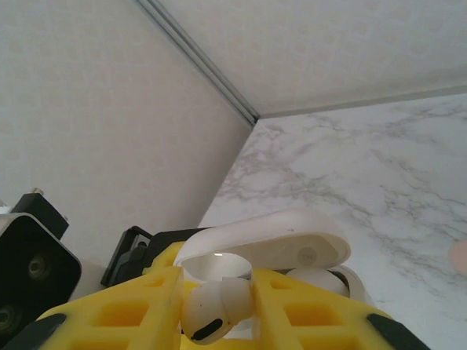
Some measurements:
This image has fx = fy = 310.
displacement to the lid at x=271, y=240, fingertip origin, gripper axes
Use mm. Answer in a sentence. Head 16 millimeters right, 12 millimeters up and 5 millimeters forward.
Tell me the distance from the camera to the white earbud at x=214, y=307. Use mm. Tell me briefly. About 83 millimeters.
